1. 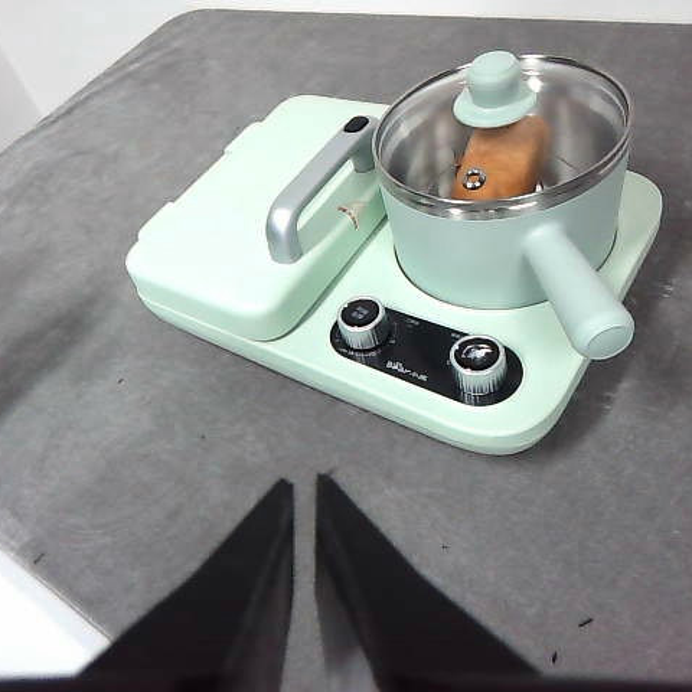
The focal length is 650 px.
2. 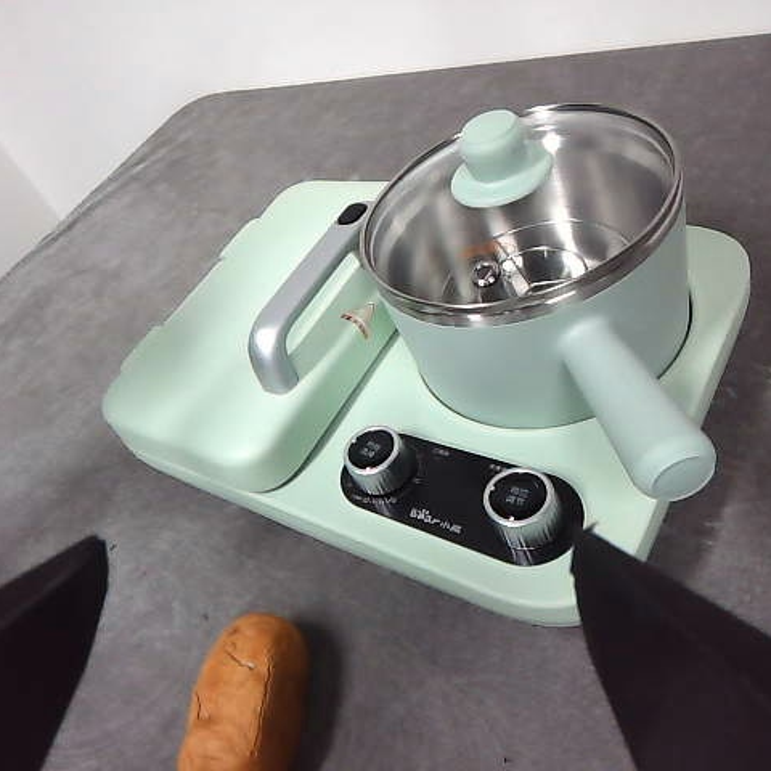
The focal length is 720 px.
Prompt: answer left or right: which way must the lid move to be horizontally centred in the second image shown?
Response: Left

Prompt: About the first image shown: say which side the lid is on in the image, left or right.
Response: Right

